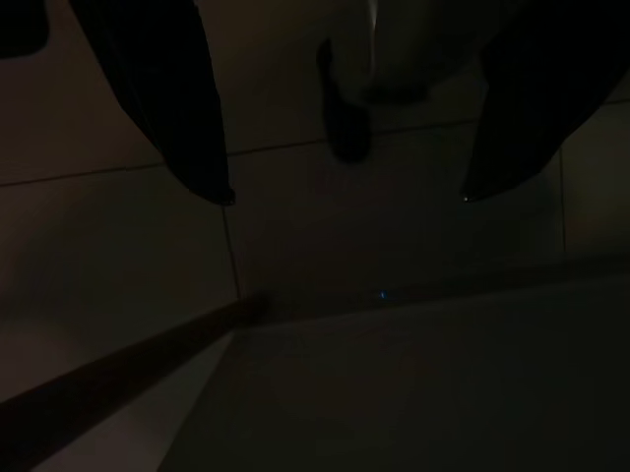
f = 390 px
| point 567,192 distance to camera (cm) | 67 |
| real distance point 567,192 to point 570,229 (cm) | 7 |
| camera range to point 213,211 (cm) | 68 |
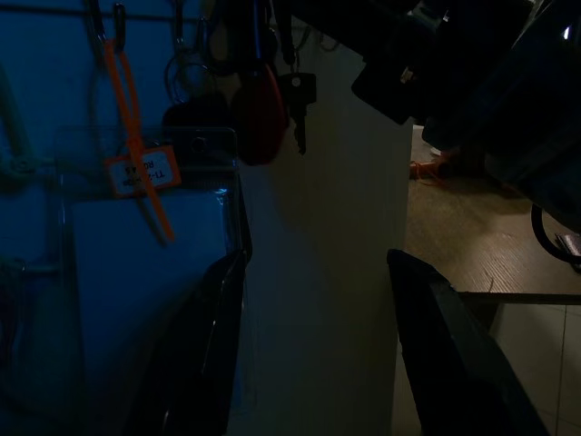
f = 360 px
| point 447,18 distance to camera (cm) | 10 |
| real distance point 526,43 to point 123,285 (cm) | 13 |
| camera range to point 123,285 (cm) | 10 |
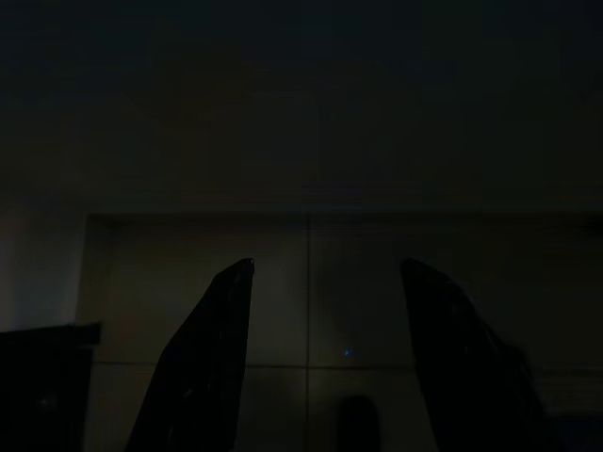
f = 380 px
| point 208,388 distance to camera (cm) | 7 |
| real distance point 314,370 to point 238,270 (cm) | 61 |
| camera range to point 238,270 (cm) | 10 |
